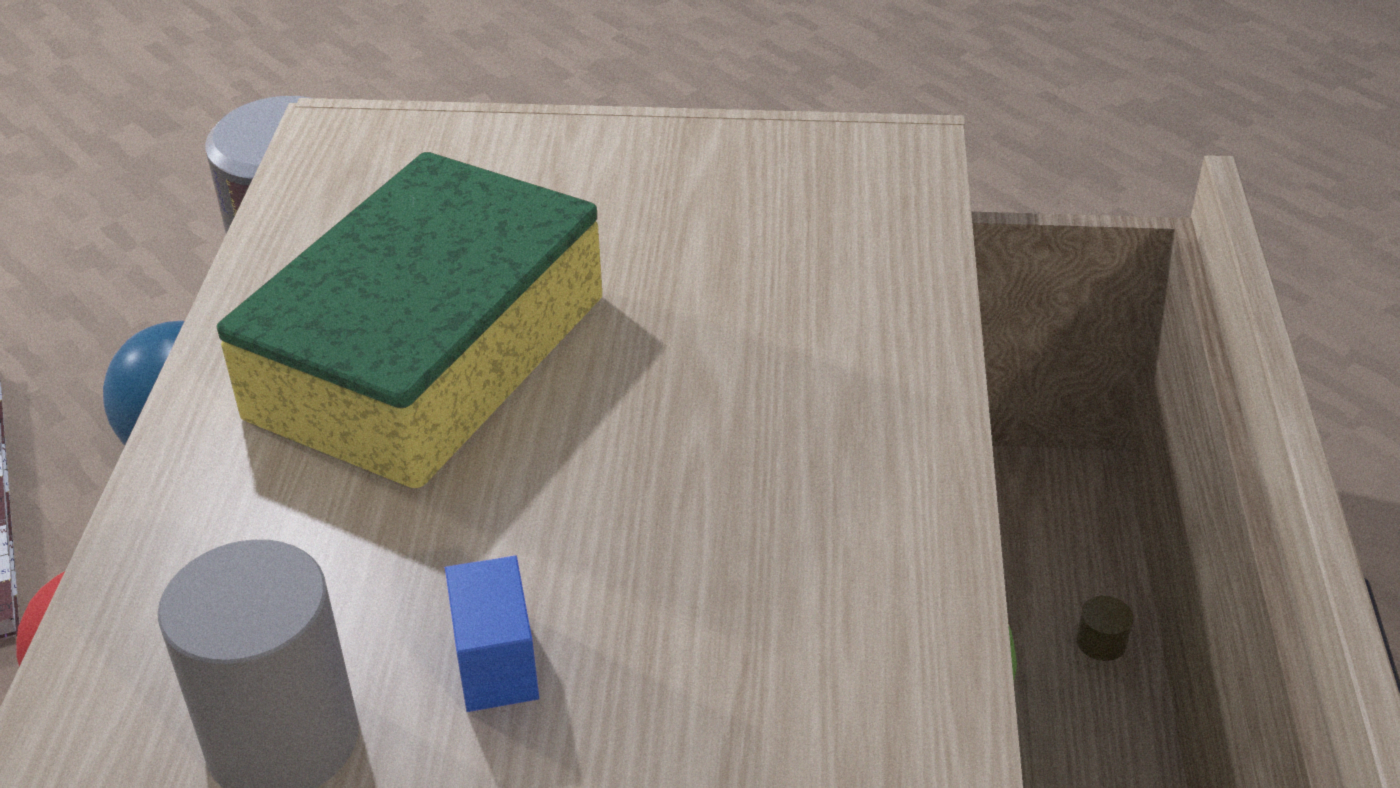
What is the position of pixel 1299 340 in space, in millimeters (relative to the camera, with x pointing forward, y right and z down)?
(832, 298, -27)

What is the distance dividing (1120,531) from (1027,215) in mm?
145

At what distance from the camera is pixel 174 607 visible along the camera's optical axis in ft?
1.335

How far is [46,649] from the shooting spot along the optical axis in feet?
1.543

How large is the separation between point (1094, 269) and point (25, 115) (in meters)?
0.657

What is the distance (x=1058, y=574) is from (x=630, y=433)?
25.0cm

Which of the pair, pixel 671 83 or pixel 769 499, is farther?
pixel 671 83

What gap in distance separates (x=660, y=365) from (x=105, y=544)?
0.600 feet

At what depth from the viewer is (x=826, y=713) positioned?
1.477 ft

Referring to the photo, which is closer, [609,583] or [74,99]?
[609,583]

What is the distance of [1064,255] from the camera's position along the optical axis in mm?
691

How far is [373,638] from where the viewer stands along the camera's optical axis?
472 millimetres

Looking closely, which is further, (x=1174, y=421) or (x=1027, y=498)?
(x=1027, y=498)

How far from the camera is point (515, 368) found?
54.4cm

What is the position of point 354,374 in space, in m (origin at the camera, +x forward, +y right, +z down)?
(0.497, -0.102, -0.006)

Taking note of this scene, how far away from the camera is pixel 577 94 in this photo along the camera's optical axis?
101.5 centimetres

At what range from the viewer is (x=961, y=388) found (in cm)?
54.9
